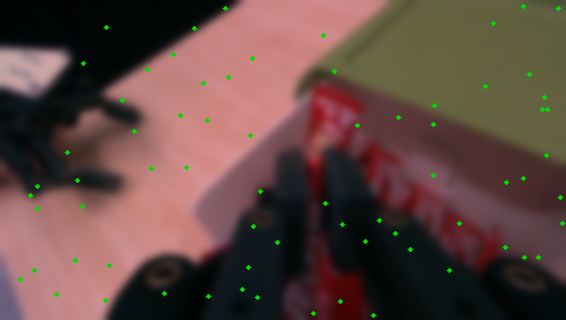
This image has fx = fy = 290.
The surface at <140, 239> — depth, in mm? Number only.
263
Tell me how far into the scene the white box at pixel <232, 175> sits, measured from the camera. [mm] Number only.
154
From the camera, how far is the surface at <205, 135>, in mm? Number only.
329
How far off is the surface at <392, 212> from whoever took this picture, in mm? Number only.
73
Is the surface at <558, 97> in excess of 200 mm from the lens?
no
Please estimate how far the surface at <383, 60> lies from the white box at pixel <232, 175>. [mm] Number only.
105
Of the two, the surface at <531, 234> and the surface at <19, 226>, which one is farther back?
surface at <19, 226>
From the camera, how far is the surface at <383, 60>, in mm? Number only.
162
